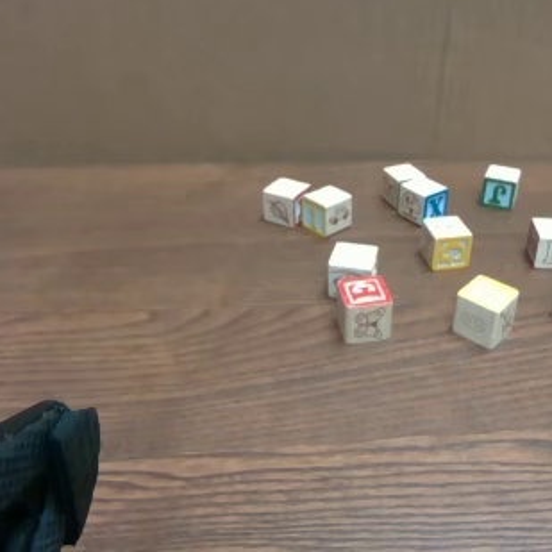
(1) How far is the pale cube at (283, 193) from the red-faced cube at (367, 299)?
Solution: ~6.3 in
(2) Does the red-faced cube at (367, 299) fit in 2 in of space side to side?
Solution: yes
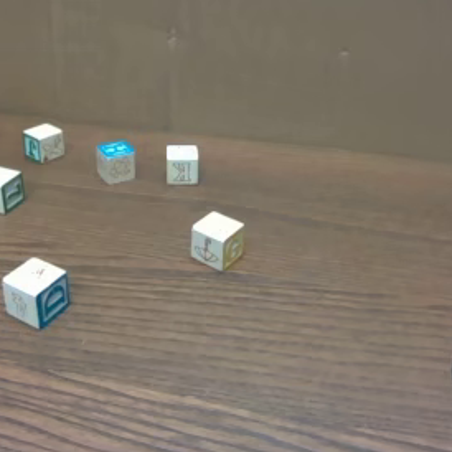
(3) Does the block at (35, 289) fit in 4 in of space side to side?
Solution: yes
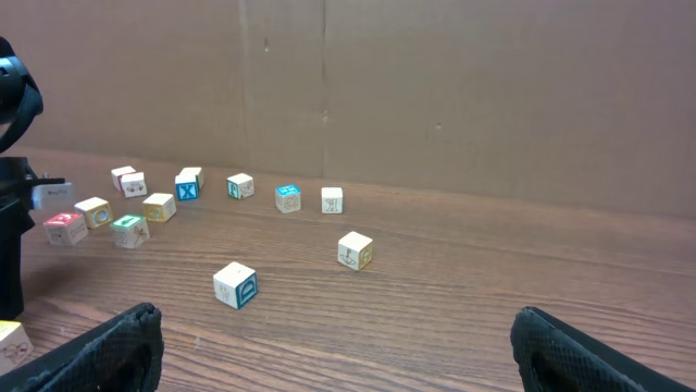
(4) Does the pale cube at (235, 283) fit in 4 in of space side to side?
Solution: yes
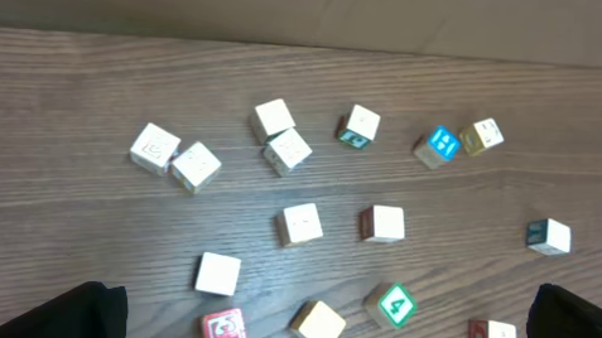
(5) Does the white cube at (217, 275) fit in 0.6 in of space side to side?
Solution: no
